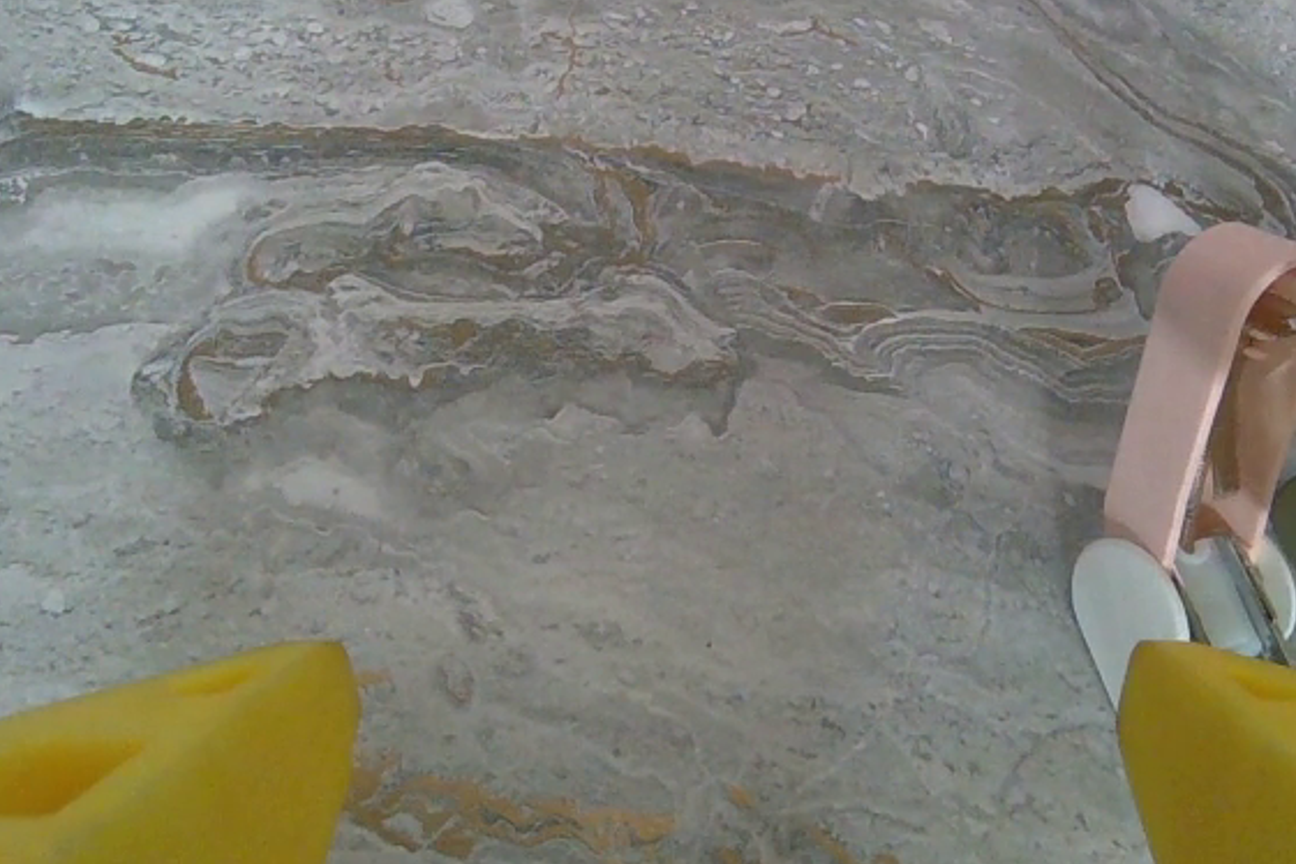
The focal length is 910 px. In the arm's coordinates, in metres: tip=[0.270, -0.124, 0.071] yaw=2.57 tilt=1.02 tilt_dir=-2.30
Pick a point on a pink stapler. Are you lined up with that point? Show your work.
Pink stapler: at (1223, 398)
Where the gripper would land if lowered vertically: (650, 766)
Error right in the picture ≈ 0.083 m
Error up in the picture ≈ 0.051 m
Picture right, in the arm's axes = (cos(yaw), sin(yaw)) = (cos(2.57), sin(2.57)) = (-0.841, 0.541)
Picture up, in the arm's axes = (-sin(yaw), cos(yaw)) = (-0.541, -0.841)
Move = error right · picture right + error up · picture up = 0.083 · (-0.841, 0.541) + 0.051 · (-0.541, -0.841) = (-0.097, 0.002) m
Goal = tip + move = (0.270, -0.124) + (-0.097, 0.002) = (0.173, -0.122) m
Length of the move = √((-0.097)² + 0.002²) = 0.097 m
Lined up (within 0.02 m)? 0.097 ≥ 0.02, so no
